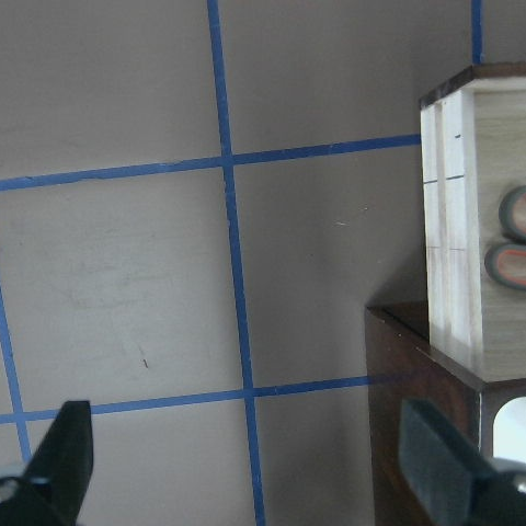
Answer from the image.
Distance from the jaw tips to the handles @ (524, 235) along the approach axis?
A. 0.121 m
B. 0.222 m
B
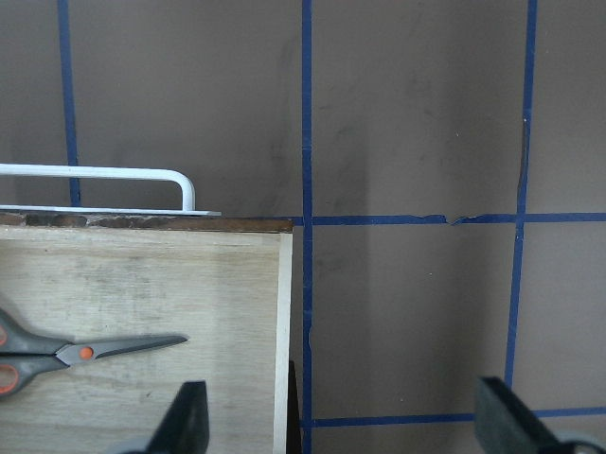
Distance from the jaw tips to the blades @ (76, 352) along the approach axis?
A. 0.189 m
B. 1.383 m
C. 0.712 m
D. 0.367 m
A
